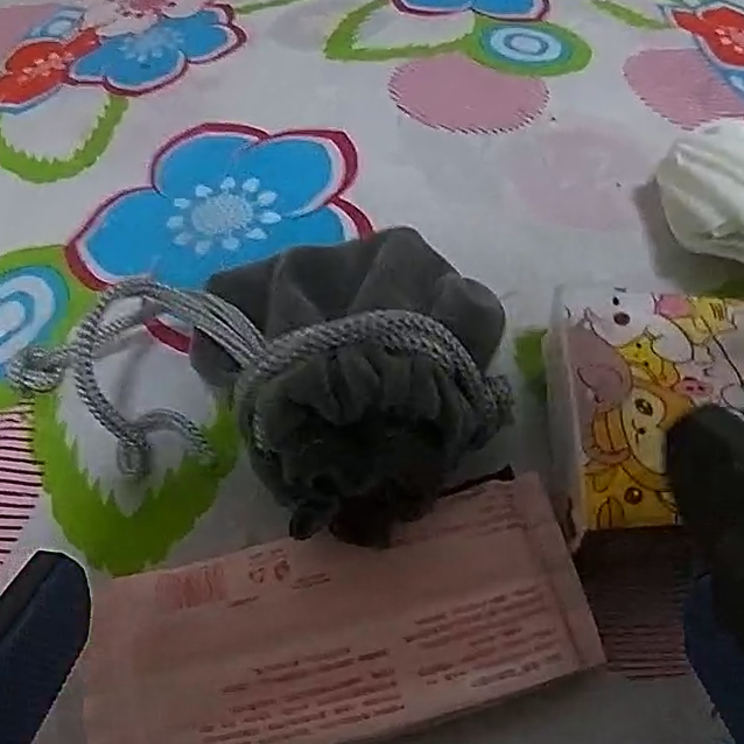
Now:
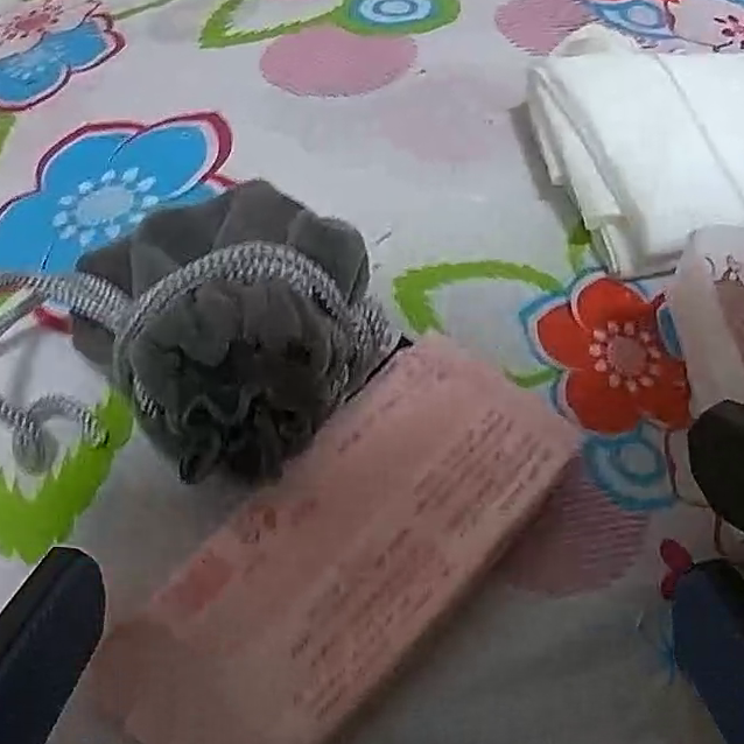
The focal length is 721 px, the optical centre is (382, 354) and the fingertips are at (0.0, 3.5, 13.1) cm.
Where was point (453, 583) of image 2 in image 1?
[542, 669]
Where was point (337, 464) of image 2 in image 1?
[446, 539]
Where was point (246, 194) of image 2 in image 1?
[392, 245]
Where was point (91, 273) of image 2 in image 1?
[221, 297]
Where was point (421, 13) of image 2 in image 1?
[551, 54]
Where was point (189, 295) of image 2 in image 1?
[330, 353]
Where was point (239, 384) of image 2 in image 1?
[368, 456]
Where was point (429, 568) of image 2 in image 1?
[514, 653]
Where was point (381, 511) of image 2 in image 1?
[475, 589]
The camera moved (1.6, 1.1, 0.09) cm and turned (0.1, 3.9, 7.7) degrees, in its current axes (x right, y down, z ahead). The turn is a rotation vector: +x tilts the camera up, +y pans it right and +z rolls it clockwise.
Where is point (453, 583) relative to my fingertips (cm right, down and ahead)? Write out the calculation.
Match in image 1: (542, 669)
Lens distortion: too large to triangulate
Estimated depth ≈ 11.1 cm
Right of the camera ≈ 1.1 cm
Down from the camera ≈ 3.7 cm
Offset = (right, down, depth) − fingertips = (1.1, 3.7, 11.1) − (0.0, 3.5, 13.1) = (1.1, 0.2, -2.0) cm
Between the fingers? yes
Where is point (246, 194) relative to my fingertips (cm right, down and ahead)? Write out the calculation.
Match in image 1: (392, 245)
Lens distortion: small
Without the rotation = (392, 245) rotated by (-0.1, -3.9, -7.7) degrees = (328, 249)
Shift in x = 328 − 246 = 82 px
Pixels from centre = 328 − 382 = -54 px
Depth = (focal length × move right − pixels from centre × move ahead) / shift = (721 × 1.6 − (-54) × 0.09) / 82 = (1153.6 − (-4.86)) / 82 = 1158.46 / 82 = 14.1 cm
Right of the camera = (x − centre x) × depth / focal length = (246 − 382) × 14.1 / 721 = -2.7 cm
Down from the camera = (y − centre y) × depth / focal length = (194 − 354) × 14.1 / 721 = -3.1 cm
Offset = (right, down, depth) − fingertips = (-2.7, -3.1, 14.1) − (0.0, 3.5, 13.1) = (-2.7, -6.6, 1.0) cm
Between the fingers? no
